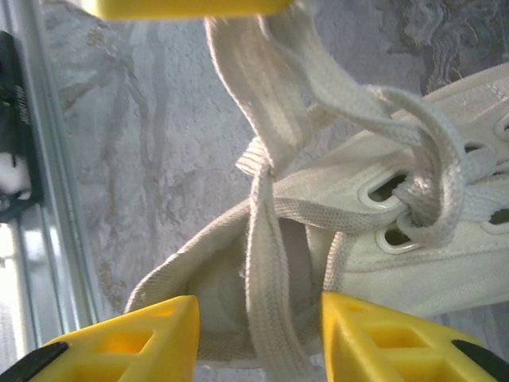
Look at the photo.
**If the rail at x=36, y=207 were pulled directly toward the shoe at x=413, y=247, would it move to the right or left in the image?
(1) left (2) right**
(2)

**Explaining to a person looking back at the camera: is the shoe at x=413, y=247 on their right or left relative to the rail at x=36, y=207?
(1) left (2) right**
(1)

